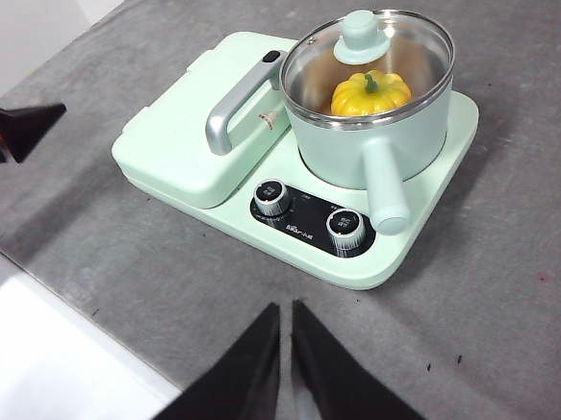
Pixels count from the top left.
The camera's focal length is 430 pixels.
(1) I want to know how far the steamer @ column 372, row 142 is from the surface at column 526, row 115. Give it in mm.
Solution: Between the steamer @ column 372, row 142 and the surface at column 526, row 115, the distance is 250 mm.
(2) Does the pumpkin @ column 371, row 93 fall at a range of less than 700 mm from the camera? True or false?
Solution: True
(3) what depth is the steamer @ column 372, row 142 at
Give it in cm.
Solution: The range from the camera to the steamer @ column 372, row 142 is 36.7 cm.
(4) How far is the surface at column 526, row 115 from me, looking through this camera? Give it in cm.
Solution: The camera sees the surface at column 526, row 115 at a depth of 50.1 cm.
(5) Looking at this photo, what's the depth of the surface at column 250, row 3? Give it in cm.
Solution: The distance from the camera to the surface at column 250, row 3 is 82.4 cm.
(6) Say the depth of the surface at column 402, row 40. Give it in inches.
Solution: Relative to the camera, the surface at column 402, row 40 sits at a depth of 16.3 in.
